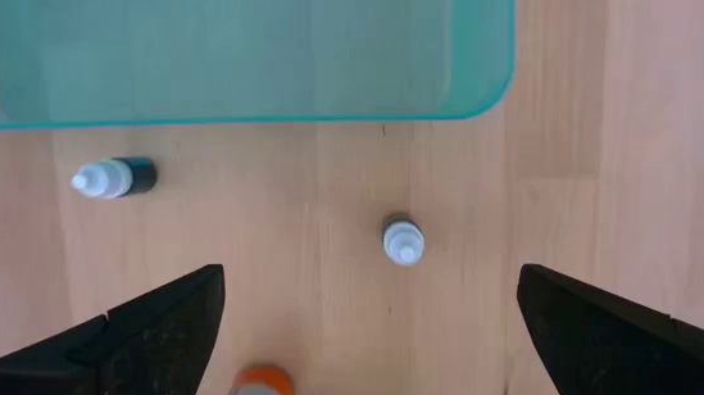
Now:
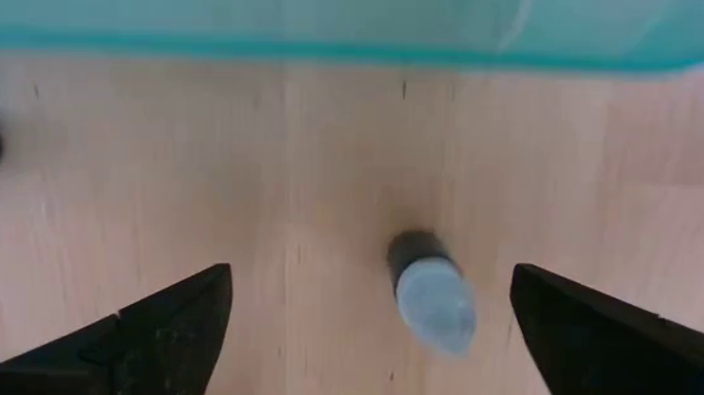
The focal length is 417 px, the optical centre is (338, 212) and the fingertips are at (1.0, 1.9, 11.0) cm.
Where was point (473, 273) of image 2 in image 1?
[434, 238]
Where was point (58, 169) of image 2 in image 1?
[189, 188]
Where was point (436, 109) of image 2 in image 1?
[403, 144]
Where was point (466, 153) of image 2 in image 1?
[423, 169]
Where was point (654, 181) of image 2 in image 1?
[539, 176]
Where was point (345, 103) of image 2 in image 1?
[350, 144]
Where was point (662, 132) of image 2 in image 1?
[539, 143]
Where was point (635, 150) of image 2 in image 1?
[524, 157]
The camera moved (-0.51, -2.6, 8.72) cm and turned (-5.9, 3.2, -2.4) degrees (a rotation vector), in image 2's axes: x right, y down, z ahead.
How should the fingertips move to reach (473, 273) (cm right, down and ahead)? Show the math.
In image 1: (434, 238)
Lens distortion: small
Corrected for the turn = (434, 238) rotated by (5.9, -3.2, 2.4) degrees = (409, 198)
Disparity in y = 198 − 273 = -75 px
Pixels from centre = 198 − 212 = -14 px
Depth = (focal length × move down − pixels from centre × move ahead) / disparity = (417 × (-2.6) − (-14) × 8.72) / (-75) = (-1084.2 − (-122.08)) / (-75) = -962.12 / (-75) = 12.8 cm
Right of the camera = (x − centre x) × depth / focal length = (473 − 338) × 12.8 / 417 = 4.1 cm
Down from the camera = (y − centre y) × depth / focal length = (273 − 212) × 12.8 / 417 = 1.9 cm
Offset = (right, down, depth) − fingertips = (4.1, 1.9, 12.8) − (1.0, 1.9, 11.0) = (3.1, 0.0, 1.8) cm
Between the fingers? no
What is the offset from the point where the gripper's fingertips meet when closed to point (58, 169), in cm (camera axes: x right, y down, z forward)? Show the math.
In image 1: (189, 188)
Lens distortion: small
Corrected for the turn = (189, 188) rotated by (5.9, -3.2, 2.4) degrees = (162, 137)
Disparity in x = 162 − 58 = 104 px
Pixels from centre = 162 − 338 = -176 px
Depth = (focal length × move right − pixels from centre × move ahead) / disparity = (417 × (-0.51) − (-176) × 8.72) / 104 = (-212.67 − (-1534.72)) / 104 = 1322.05 / 104 = 12.7 cm
Right of the camera = (x − centre x) × depth / focal length = (58 − 338) × 12.7 / 417 = -8.5 cm
Down from the camera = (y − centre y) × depth / focal length = (169 − 212) × 12.7 / 417 = -1.3 cm
Offset = (right, down, depth) − fingertips = (-8.5, -1.3, 12.7) − (1.0, 1.9, 11.0) = (-9.5, -3.2, 1.7) cm
Between the fingers? no
